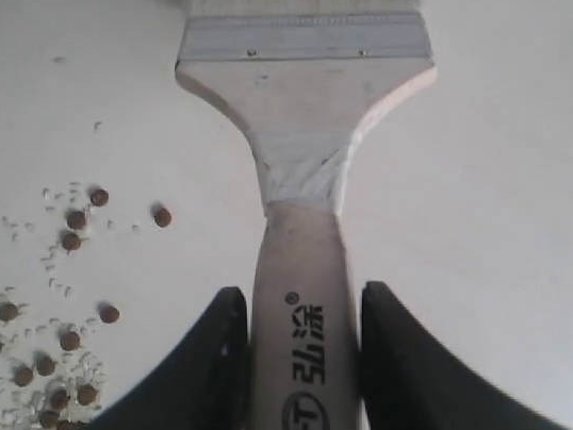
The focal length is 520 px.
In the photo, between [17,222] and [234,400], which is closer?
[234,400]

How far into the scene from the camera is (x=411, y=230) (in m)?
0.239

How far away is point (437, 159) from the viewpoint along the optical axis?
0.236 meters

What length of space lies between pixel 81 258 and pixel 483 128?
0.189 meters

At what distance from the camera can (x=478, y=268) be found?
0.791 ft

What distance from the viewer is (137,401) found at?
0.077 m

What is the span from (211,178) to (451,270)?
117mm

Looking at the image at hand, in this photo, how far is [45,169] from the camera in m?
0.235

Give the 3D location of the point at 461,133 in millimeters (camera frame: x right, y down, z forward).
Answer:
(79, -37, 235)

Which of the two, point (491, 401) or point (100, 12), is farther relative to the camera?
point (100, 12)

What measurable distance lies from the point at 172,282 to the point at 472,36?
0.572ft

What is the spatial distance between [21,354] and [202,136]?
5.00 inches

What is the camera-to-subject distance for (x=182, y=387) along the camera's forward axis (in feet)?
0.264

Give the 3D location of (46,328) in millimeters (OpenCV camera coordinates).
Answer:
(-107, 50, 243)

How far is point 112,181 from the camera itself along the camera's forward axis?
23.6 cm

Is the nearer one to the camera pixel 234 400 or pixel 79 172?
pixel 234 400

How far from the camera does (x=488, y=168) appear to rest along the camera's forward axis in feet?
0.776
